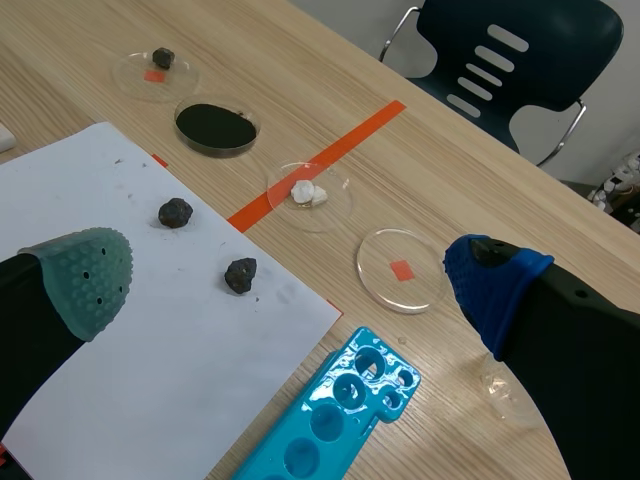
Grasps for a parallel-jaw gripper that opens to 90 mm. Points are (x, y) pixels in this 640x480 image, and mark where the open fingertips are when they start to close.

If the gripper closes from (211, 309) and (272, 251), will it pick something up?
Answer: Yes

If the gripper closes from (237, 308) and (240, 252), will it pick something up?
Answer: Yes

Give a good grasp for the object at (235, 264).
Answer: [[212, 273], [265, 283]]

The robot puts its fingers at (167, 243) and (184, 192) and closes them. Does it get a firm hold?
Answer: Yes

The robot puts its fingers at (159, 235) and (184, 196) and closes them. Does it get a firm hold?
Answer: Yes

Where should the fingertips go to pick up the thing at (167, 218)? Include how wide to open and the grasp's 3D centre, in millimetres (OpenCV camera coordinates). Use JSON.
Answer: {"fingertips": [[134, 212], [215, 220]], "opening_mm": 67, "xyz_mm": [-131, -18, 341]}

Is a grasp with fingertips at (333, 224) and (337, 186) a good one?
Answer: No

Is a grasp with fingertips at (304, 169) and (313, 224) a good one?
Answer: Yes

